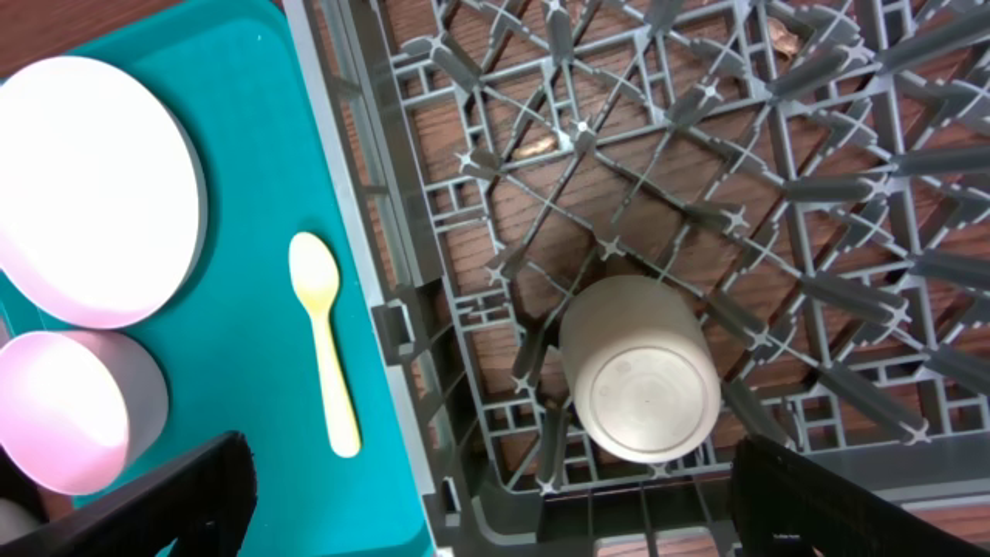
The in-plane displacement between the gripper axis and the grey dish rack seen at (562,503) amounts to 4.4 cm right and 18.5 cm down.
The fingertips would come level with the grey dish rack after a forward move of 15.1 cm.
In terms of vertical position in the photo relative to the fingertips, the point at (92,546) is further down.
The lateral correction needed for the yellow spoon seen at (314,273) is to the left.
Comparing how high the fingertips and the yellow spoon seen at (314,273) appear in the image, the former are lower.
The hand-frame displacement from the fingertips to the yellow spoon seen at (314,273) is 11.8 cm left, 6.5 cm down and 23.1 cm forward.
